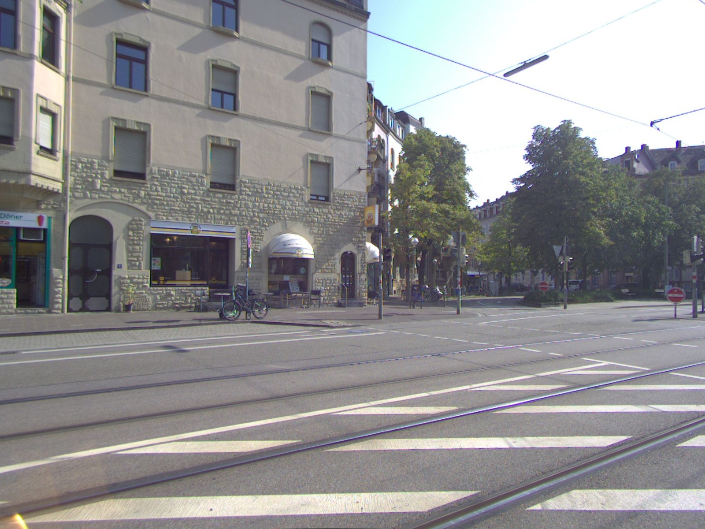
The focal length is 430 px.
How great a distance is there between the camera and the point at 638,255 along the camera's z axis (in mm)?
45412

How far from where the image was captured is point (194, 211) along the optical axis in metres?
18.3

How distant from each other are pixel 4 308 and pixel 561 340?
1748cm

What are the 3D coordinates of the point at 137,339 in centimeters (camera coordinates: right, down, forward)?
(-560, 187, 1101)

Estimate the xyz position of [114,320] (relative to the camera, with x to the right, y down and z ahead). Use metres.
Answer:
(-7.51, 1.69, 13.34)

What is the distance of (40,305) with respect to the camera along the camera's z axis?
592 inches

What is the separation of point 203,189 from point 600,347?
51.4 feet

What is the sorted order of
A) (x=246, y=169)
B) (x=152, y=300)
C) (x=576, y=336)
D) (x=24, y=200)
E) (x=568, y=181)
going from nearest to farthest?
(x=576, y=336) → (x=24, y=200) → (x=152, y=300) → (x=246, y=169) → (x=568, y=181)

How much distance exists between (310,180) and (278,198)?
2178mm

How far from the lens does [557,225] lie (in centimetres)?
3416

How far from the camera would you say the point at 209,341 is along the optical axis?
10166mm

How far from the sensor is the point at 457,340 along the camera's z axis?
10397 mm

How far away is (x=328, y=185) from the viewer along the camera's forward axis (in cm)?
2229

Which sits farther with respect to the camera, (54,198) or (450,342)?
(54,198)

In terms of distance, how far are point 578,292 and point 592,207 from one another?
682cm

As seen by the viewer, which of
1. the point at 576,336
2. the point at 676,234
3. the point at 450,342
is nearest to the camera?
the point at 450,342

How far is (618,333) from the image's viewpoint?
39.2ft

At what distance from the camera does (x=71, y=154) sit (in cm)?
1587

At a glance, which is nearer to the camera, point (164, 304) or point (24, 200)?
point (24, 200)

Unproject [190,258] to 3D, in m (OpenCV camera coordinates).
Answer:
(-9.56, -0.34, 25.05)

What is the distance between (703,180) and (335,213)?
4818 centimetres

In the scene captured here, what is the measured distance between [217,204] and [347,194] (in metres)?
6.99
